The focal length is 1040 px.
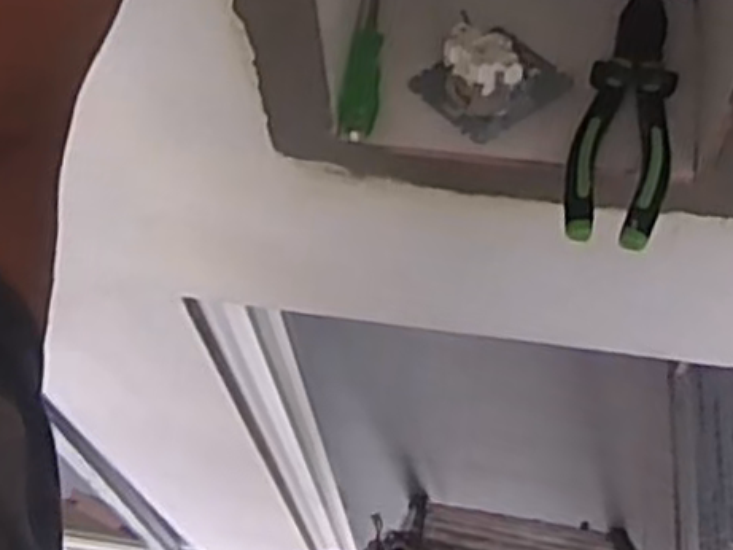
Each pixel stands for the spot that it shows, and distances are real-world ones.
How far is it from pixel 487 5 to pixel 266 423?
2.010 ft

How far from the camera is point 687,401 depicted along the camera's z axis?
2.750 meters

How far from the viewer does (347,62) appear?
60.3 cm

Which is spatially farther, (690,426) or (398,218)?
(690,426)

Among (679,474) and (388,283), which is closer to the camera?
(388,283)

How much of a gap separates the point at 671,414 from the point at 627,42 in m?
2.390

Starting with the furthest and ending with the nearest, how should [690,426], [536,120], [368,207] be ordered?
[690,426] > [368,207] > [536,120]

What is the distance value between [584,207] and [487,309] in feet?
1.150

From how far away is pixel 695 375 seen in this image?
8.928 feet

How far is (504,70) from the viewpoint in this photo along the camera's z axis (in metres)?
0.562

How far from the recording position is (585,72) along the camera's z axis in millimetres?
587

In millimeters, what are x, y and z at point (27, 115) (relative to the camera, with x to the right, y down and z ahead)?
(-95, -45, 291)

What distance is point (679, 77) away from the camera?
0.595 metres

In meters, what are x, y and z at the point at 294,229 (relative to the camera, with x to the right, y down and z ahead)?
(-0.063, -0.040, 0.917)

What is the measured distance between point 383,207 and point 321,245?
6.8 cm

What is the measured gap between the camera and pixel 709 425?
258.0 cm

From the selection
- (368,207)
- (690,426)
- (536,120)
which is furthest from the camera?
(690,426)

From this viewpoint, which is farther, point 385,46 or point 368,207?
point 368,207

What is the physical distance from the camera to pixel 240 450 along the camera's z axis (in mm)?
1344

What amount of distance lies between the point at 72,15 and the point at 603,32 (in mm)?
386

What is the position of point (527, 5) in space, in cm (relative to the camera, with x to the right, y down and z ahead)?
(9.7, -16.3, 61.9)

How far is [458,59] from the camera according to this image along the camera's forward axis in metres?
0.571

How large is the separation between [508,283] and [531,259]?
3.5cm
